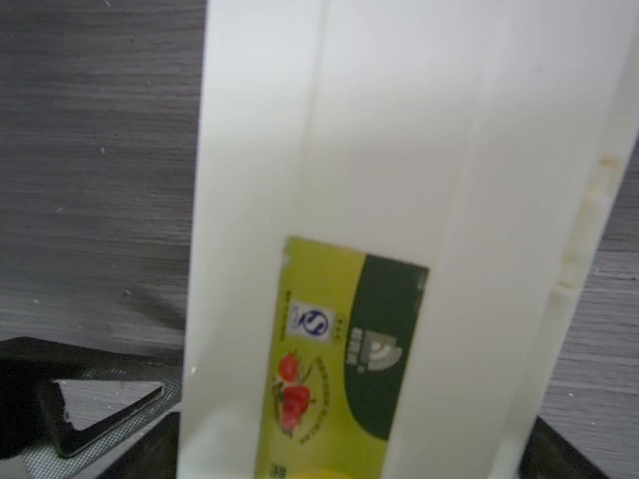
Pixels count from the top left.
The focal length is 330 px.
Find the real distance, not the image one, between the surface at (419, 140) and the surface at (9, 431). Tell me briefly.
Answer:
About 19.1 cm.
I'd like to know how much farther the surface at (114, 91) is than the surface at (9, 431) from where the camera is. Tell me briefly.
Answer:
2.6 cm more distance.
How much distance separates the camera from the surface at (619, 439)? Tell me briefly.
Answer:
13.8 cm from the camera.
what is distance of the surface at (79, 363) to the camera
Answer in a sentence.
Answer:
It's roughly 16.7 cm from the lens.
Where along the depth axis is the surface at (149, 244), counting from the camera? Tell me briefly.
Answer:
19.2 cm.
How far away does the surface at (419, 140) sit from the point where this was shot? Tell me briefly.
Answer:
6.0 cm or so.
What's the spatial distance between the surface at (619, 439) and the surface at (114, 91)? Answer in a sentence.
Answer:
It comes to 29.1 cm.
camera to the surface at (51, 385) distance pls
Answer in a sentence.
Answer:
It's roughly 16.8 cm from the lens.
